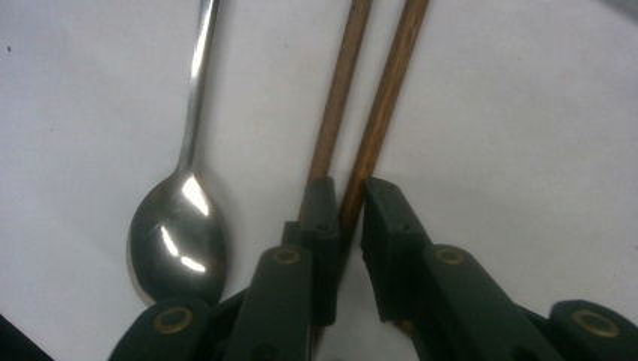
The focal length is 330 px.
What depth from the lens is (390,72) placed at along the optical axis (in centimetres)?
11.0

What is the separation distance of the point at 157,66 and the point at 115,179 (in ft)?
0.146

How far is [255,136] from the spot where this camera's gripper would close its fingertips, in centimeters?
3.9

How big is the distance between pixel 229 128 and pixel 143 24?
0.167 feet

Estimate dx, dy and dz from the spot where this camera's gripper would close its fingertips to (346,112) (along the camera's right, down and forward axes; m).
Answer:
(0.001, -0.030, 0.000)

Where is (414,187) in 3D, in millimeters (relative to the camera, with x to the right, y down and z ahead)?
(32, 2, 111)

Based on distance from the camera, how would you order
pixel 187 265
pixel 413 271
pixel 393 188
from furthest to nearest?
pixel 187 265
pixel 393 188
pixel 413 271

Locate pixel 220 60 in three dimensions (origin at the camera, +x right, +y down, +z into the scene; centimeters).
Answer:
(-3.5, -4.3, 11.7)

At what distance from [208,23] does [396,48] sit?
0.221 feet

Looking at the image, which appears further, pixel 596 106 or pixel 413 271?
pixel 596 106

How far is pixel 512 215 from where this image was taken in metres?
0.108

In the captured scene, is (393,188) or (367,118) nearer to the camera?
(393,188)

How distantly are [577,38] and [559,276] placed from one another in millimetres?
78

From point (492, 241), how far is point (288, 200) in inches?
2.76

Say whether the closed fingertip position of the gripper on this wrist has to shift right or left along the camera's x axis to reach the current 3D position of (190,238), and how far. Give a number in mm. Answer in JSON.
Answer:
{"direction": "left", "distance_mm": 53}

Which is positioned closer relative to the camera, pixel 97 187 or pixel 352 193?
pixel 352 193

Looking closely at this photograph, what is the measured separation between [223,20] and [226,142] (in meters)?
0.044

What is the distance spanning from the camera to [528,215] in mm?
107

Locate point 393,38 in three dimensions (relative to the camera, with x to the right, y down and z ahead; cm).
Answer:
(2.6, -4.9, 11.1)

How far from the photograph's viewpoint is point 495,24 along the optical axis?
10.8 cm

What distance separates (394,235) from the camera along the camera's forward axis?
6.9cm

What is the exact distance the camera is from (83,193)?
12.2 centimetres

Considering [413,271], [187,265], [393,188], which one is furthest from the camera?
[187,265]

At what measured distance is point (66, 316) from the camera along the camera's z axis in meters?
0.122

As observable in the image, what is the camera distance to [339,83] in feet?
0.363

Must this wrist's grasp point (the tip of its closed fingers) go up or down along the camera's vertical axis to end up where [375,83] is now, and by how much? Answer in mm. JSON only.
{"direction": "up", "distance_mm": 40}

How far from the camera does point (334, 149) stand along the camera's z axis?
0.369 feet
